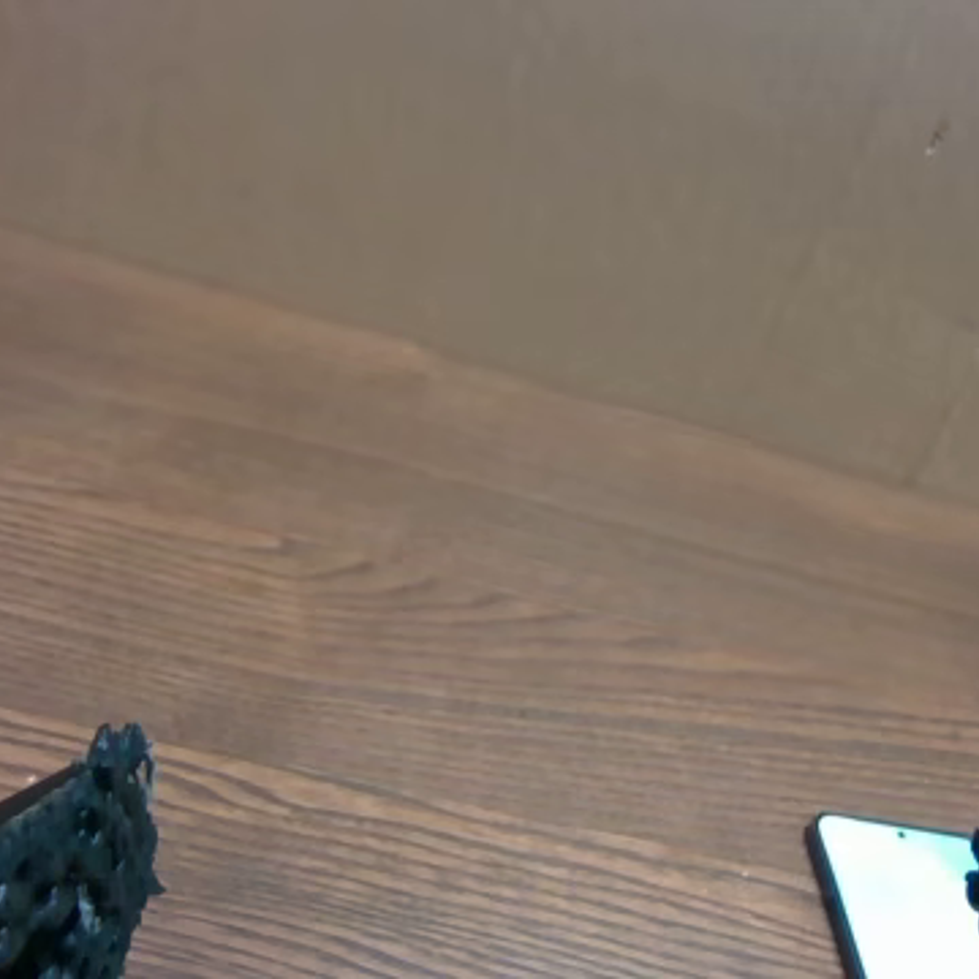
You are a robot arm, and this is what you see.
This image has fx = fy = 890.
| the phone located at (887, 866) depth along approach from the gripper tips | 159 mm |
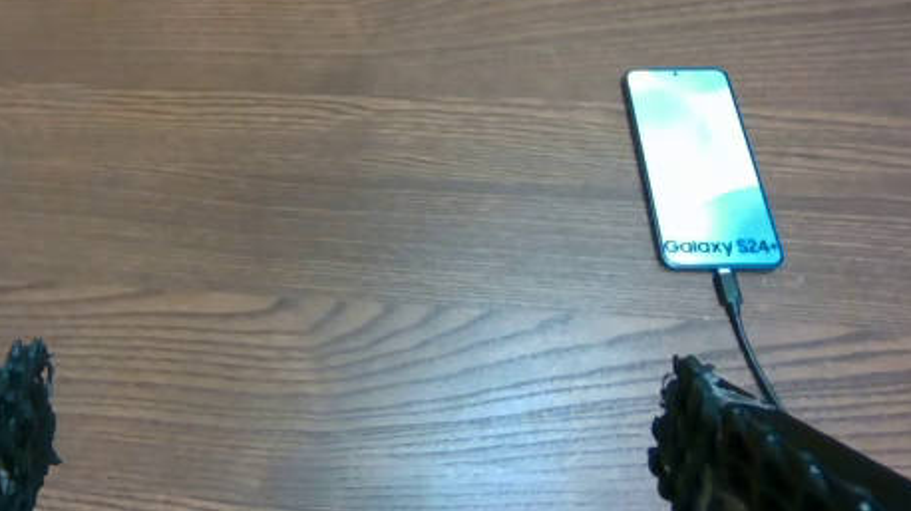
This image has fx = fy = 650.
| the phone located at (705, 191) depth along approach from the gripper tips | 310 mm |
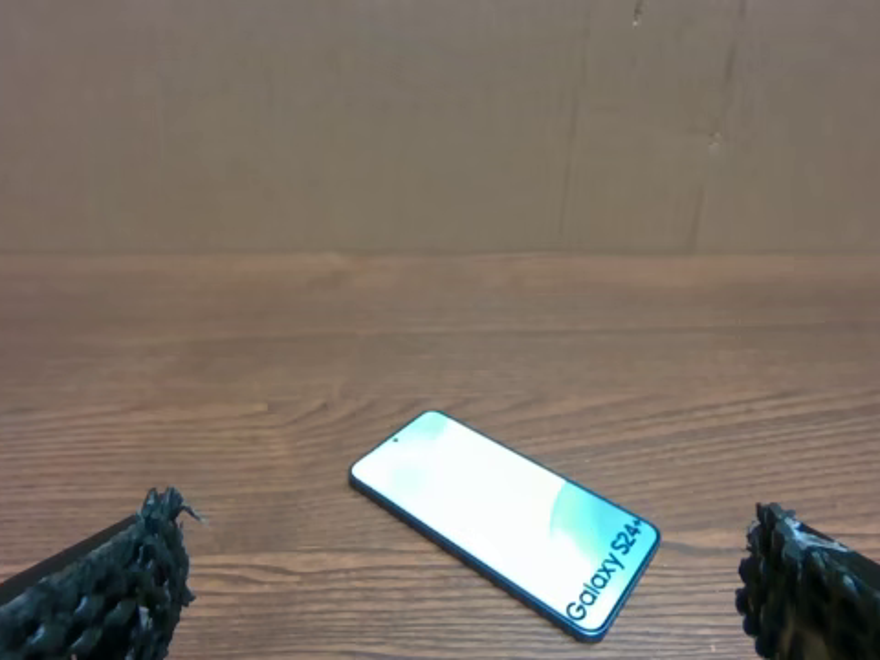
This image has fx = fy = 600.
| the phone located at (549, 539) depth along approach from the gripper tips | 148 mm |
